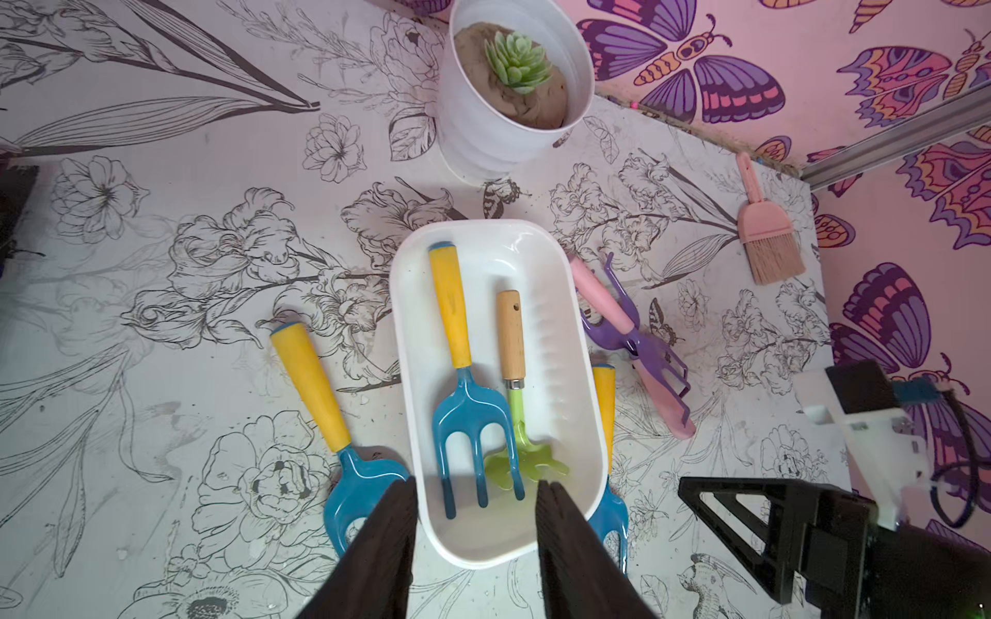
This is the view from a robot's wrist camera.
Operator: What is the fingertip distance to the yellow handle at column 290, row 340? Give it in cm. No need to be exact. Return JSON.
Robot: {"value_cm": 23}
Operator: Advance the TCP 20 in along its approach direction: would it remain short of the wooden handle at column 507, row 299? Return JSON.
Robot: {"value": false}
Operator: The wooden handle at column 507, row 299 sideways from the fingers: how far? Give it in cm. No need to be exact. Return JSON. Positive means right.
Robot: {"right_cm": 3}
